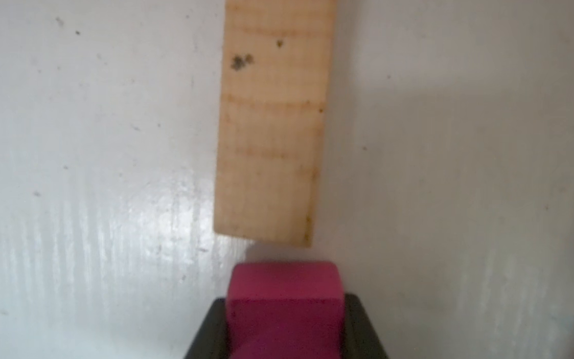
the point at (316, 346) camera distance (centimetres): 9.0
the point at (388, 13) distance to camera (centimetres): 8.7
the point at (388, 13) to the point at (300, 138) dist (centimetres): 4.0
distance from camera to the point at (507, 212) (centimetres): 9.9
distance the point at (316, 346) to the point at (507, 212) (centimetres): 6.2
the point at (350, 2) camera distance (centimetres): 8.7
